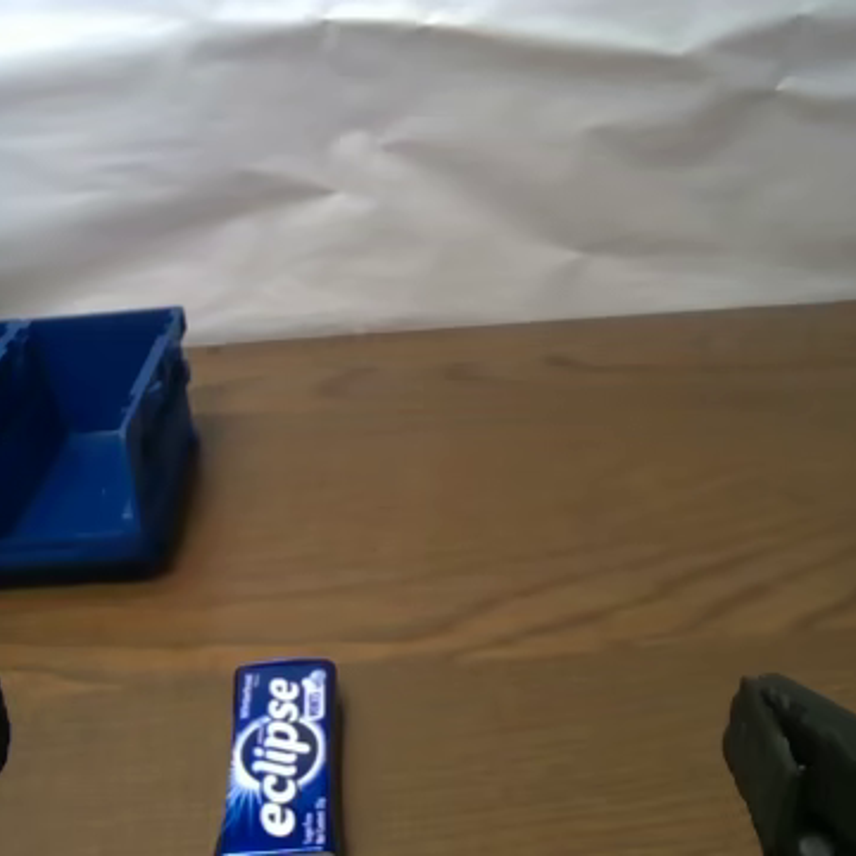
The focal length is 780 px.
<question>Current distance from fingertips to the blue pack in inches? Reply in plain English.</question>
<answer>Measured at the fingertips, my distance to the blue pack is 7.2 in.</answer>
